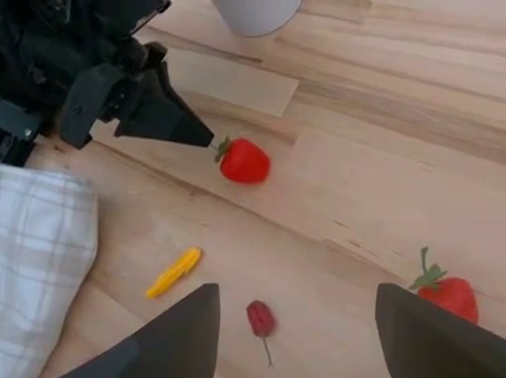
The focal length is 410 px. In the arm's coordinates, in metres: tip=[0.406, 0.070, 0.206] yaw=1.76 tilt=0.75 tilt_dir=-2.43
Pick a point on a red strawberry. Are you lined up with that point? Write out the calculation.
Red strawberry: at (245, 166)
Where the gripper would land if lowered vertically: (400, 323)
Gap right in the picture ≈ -0.117 m
Gap up in the picture ≈ 0.134 m
Picture right, in the arm's axes = (cos(yaw), sin(yaw)) = (cos(1.76), sin(1.76)) = (-0.188, 0.982)
Picture up, in the arm's axes = (-sin(yaw), cos(yaw)) = (-0.982, -0.188)
Move = gap right * picture right + gap up * picture up = -0.117 * (-0.188, 0.982) + 0.134 * (-0.982, -0.188) = (-0.110, -0.140) m
Target = tip + move = (0.406, 0.070) + (-0.110, -0.140) = (0.296, -0.070) m
Length of the move = sqrt((-0.110)^2 + (-0.140)^2) = 0.178 m
Lined up (within 0.02 m)? 0.178 >= 0.02, so no
